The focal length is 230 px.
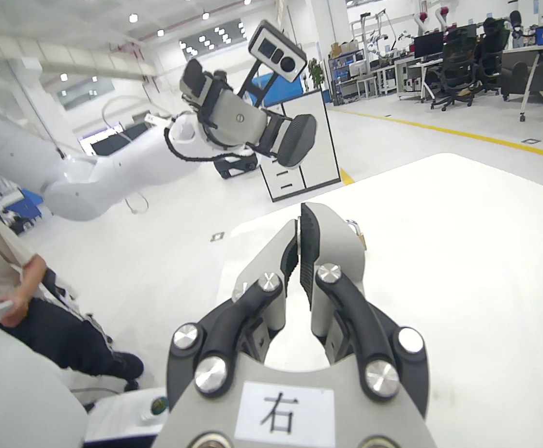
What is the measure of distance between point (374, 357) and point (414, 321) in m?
0.234

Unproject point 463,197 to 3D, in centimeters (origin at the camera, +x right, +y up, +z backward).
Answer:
(33.3, 4.6, -36.9)

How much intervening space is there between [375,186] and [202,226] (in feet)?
7.697

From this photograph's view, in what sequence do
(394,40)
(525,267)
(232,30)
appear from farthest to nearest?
(232,30), (394,40), (525,267)

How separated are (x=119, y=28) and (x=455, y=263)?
6443mm

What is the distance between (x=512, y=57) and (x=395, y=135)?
1536 millimetres

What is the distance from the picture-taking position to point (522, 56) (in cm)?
204.4

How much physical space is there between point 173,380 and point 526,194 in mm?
500

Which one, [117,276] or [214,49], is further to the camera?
[214,49]

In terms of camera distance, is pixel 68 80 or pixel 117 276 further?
pixel 68 80

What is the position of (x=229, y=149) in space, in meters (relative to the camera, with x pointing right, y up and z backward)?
(-0.050, 0.093, -0.287)

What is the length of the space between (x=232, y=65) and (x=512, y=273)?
19.977ft

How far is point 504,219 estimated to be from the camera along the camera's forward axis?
0.976ft

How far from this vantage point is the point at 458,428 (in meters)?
0.160

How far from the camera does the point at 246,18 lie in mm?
4960

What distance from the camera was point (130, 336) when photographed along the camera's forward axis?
63.08 inches

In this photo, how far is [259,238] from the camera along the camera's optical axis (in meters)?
0.539

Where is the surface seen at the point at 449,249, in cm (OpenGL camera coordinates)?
(24.4, -3.5, -29.6)

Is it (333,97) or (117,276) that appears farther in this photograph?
(333,97)

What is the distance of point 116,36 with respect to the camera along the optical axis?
444.4 cm

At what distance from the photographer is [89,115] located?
5019 millimetres

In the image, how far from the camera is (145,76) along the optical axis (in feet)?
16.871

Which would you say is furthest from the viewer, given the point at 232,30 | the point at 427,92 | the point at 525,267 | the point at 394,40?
the point at 232,30
